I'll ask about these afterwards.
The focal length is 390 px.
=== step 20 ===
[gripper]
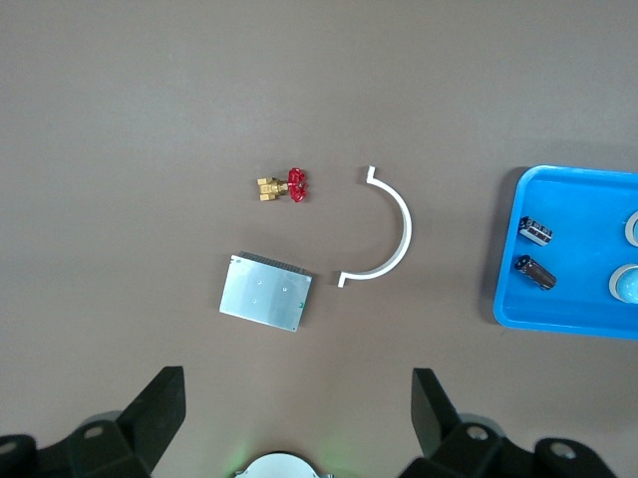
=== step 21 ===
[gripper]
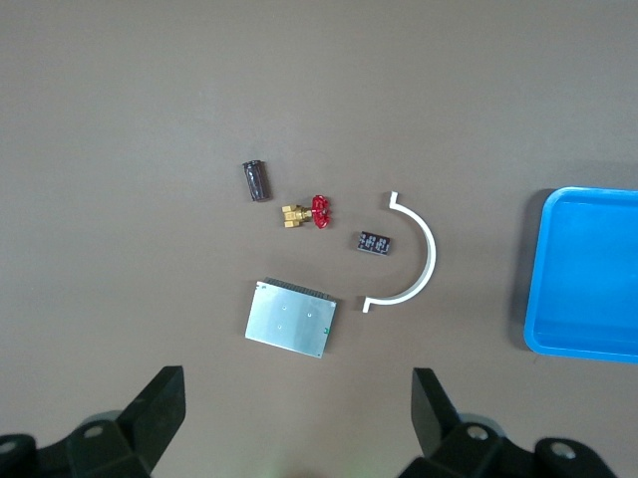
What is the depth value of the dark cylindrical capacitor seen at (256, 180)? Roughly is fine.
Around 60cm.
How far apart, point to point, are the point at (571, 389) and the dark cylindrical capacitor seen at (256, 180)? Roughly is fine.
About 62cm.
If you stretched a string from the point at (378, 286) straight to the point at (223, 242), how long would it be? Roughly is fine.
About 27cm apart.
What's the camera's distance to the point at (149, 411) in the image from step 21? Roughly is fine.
Roughly 12cm from the viewpoint.
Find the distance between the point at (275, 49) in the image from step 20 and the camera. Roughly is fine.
57cm.
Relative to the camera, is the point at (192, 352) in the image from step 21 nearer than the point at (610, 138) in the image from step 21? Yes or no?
no
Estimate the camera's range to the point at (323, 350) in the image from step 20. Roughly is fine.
Maybe 67cm.
